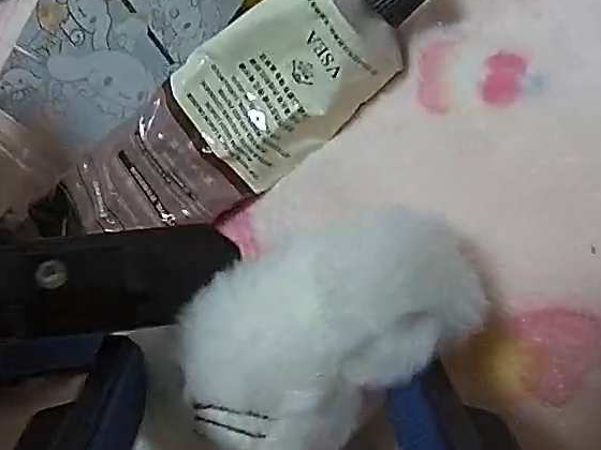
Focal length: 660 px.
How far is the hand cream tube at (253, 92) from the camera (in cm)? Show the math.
Physical size ≈ 3.7 cm
Edge pixels: (210, 39), (306, 156)
Apparent size = √((306 - 210)² + (156 - 39)²) = 151 px
Distance from the camera = focal length · physical size / apparent size = 660 · 3.7 / 151 = 16.2 cm
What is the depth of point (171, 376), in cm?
12.7
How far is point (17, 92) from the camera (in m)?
0.193
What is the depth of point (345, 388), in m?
0.112
